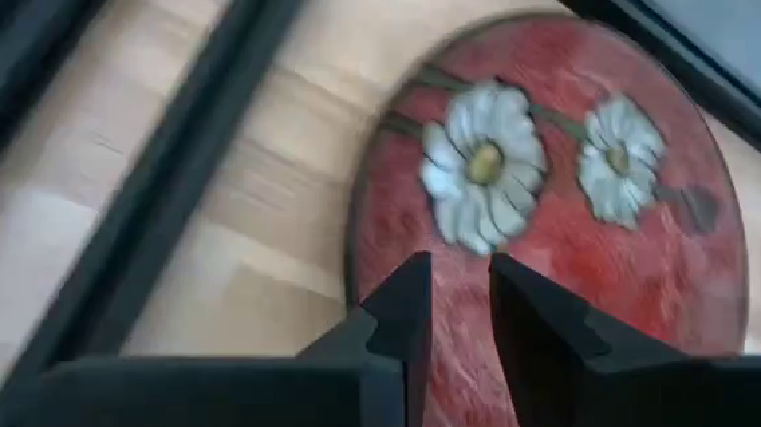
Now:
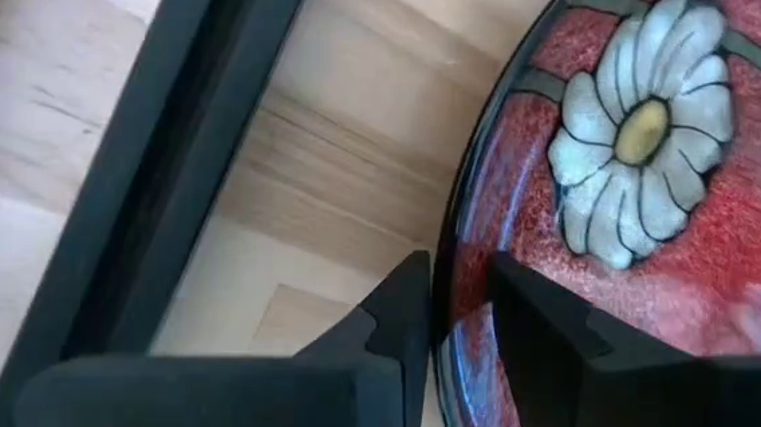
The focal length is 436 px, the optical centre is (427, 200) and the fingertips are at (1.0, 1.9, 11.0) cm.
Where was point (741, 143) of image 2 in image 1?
[555, 173]
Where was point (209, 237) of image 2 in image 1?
[191, 228]
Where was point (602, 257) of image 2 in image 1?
[468, 246]
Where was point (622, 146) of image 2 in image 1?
[471, 172]
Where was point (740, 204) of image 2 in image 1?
[563, 213]
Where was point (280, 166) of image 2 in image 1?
[241, 184]
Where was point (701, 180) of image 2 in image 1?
[532, 197]
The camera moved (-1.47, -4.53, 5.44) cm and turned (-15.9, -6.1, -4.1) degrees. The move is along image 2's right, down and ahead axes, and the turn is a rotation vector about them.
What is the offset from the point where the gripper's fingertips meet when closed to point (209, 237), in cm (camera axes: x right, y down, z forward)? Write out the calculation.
Match in image 1: (191, 228)
Lens distortion: small
Without the rotation = (191, 228) rotated by (15.9, 6.1, 4.1) degrees = (246, 92)
Parallax in y = 92 − 237 = -145 px
Pixels from centre = 92 − 200 = -108 px
Depth = (focal length × move down − pixels from centre × move ahead) / parallax = (436 × (-4.53) − (-108) × 5.44) / (-145) = (-1975.08 − (-587.52)) / (-145) = -1387.56 / (-145) = 9.6 cm
Right of the camera = (x − centre x) × depth / focal length = (209 − 427) × 9.6 / 436 = -4.8 cm
Down from the camera = (y − centre y) × depth / focal length = (237 − 200) × 9.6 / 436 = 0.8 cm
From the fingertips = (right, down, depth) − fingertips = (-4.8, 0.8, 9.6) − (1.0, 1.9, 11.0) = (-5.8, -1.1, -1.4) cm
Is that point where the fingertips would close? no
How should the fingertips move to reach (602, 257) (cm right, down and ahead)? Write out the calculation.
Match in image 1: (468, 246)
Lens distortion: small
Without the rotation = (468, 246) rotated by (15.9, 6.1, 4.1) degrees = (517, 128)
Parallax in y = 128 − 257 = -129 px
Pixels from centre = 128 − 200 = -72 px
Depth = (focal length × move down − pixels from centre × move ahead) / parallax = (436 × (-4.53) − (-72) × 5.44) / (-129) = (-1975.08 − (-391.68)) / (-129) = -1583.4 / (-129) = 12.3 cm
Right of the camera = (x − centre x) × depth / focal length = (602 − 427) × 12.3 / 436 = 4.9 cm
Down from the camera = (y − centre y) × depth / focal length = (257 − 200) × 12.3 / 436 = 1.6 cm
From the fingertips = (right, down, depth) − fingertips = (4.9, 1.6, 12.3) − (1.0, 1.9, 11.0) = (3.9, -0.3, 1.3) cm
Is that point where the fingertips would close? maybe
